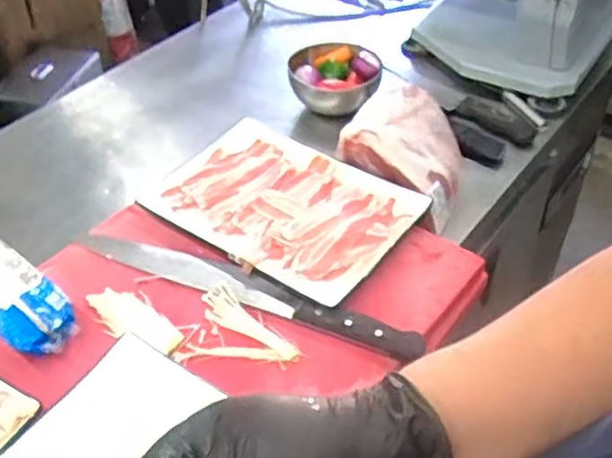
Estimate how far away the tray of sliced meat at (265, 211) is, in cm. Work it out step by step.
Edges: (137, 200), (429, 204)
Real size ≈ 35.1 cm
Apparent size = √((429 - 137)² + (204 - 200)²) = 292 px
Focal length ≈ 670 px
Distance = focal length · real size / apparent size = 670 · 35.1 / 292 = 80.5 cm
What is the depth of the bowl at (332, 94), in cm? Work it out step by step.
Edges: (287, 76), (382, 76)
Real size ≈ 14.7 cm
Apparent size = 382 - 287 = 95 px
Distance = focal length · real size / apparent size = 670 · 14.7 / 95 = 103.7 cm
